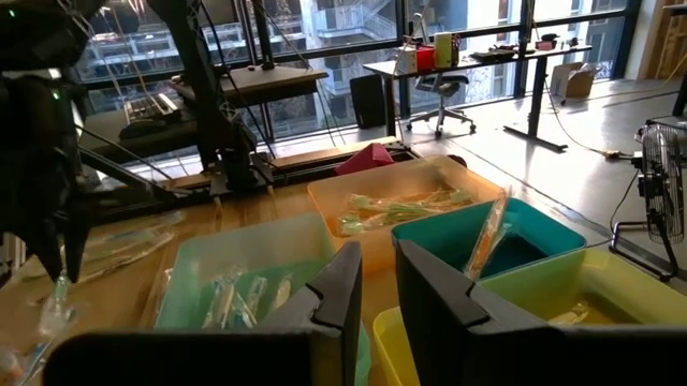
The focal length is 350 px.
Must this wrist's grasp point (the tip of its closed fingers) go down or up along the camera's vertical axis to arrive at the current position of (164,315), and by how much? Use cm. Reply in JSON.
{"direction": "down", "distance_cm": 10.8}

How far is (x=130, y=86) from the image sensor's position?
3.130 metres

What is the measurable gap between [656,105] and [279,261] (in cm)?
451.8

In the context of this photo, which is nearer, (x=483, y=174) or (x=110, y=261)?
(x=110, y=261)

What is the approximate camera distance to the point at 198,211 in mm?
667

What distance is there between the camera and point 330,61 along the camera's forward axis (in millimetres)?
3449

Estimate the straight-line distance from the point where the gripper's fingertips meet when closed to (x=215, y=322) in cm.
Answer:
34.0

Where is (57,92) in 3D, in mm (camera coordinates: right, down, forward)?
(-301, -102, 352)

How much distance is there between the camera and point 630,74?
4.350 metres

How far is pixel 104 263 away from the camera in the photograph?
532 millimetres

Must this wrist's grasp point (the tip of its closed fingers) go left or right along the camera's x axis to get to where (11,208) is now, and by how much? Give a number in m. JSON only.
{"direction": "left", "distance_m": 0.319}

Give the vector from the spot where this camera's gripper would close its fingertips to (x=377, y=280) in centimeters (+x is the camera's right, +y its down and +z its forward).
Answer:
(2.3, 9.3, 33.2)

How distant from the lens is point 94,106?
10.307ft

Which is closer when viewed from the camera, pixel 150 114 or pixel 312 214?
pixel 312 214

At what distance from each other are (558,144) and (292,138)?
245.9 centimetres

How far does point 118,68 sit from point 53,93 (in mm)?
3398

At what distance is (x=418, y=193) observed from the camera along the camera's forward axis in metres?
0.631

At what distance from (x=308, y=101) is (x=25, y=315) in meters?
3.290

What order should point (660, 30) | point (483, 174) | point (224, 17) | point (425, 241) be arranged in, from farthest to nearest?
point (660, 30)
point (224, 17)
point (483, 174)
point (425, 241)

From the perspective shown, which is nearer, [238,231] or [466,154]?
[238,231]

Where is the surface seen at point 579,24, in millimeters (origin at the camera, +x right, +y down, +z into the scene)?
(2667, -1967, 4018)

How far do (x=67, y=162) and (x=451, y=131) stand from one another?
11.444ft

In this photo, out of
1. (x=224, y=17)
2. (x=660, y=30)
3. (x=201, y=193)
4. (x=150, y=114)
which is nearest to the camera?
(x=201, y=193)

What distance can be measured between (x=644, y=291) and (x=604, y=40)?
5.167 metres

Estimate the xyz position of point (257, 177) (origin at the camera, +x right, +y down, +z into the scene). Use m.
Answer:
(-0.197, -0.031, 0.731)

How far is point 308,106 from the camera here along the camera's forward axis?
3566mm

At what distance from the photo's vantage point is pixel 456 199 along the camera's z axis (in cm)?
54.0
